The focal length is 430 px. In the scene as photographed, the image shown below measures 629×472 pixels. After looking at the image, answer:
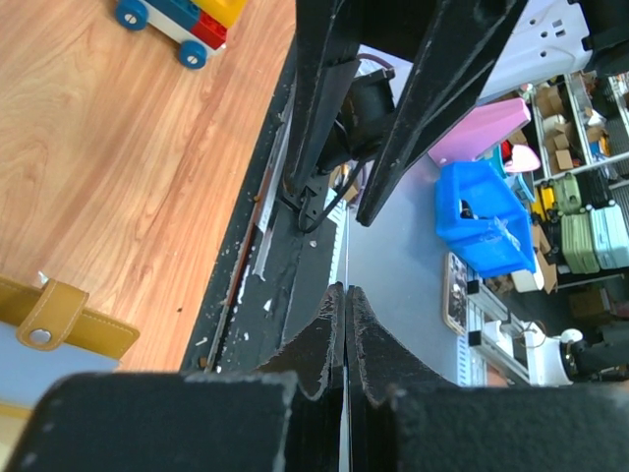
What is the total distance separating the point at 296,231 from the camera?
51.1 centimetres

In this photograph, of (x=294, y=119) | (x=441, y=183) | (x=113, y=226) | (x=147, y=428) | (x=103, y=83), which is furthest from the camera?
(x=441, y=183)

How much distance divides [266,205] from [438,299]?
1.286 feet

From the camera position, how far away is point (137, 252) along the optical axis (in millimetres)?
362

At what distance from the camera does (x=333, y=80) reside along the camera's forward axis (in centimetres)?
15.5

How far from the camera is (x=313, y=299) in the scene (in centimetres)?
49.4

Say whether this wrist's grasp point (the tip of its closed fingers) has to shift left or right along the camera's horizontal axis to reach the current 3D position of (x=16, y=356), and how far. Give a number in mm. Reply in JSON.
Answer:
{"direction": "left", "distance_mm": 177}

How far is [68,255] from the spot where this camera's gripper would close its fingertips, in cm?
25.8

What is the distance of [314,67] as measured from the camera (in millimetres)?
139

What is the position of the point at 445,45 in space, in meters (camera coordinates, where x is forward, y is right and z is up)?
(0.125, 0.039, 0.057)

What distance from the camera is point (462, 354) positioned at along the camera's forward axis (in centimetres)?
73.5

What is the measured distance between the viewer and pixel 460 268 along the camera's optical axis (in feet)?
2.68

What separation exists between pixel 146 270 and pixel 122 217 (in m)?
0.05

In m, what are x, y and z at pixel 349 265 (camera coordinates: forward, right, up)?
(0.568, 0.048, -0.039)

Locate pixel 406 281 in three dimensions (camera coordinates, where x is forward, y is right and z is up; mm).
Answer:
(665, 146, -73)

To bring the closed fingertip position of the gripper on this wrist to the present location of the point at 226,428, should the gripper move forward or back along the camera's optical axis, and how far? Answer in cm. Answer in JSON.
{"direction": "back", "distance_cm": 11.8}

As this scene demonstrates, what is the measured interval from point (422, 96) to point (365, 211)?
1.75 inches

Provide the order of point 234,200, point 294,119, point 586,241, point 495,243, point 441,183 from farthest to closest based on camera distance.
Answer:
point 586,241
point 441,183
point 495,243
point 234,200
point 294,119

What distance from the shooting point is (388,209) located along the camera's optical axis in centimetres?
68.6

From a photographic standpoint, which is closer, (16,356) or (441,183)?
(16,356)

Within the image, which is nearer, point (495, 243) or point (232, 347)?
point (232, 347)

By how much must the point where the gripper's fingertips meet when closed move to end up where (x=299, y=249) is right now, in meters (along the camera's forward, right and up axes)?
(0.355, -0.028, 0.003)

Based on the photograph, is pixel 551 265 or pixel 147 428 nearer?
pixel 147 428

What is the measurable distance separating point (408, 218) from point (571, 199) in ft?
12.26

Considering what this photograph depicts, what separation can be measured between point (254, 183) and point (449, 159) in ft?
1.71

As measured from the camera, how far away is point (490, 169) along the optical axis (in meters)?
0.81

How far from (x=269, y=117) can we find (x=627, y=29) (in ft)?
1.26
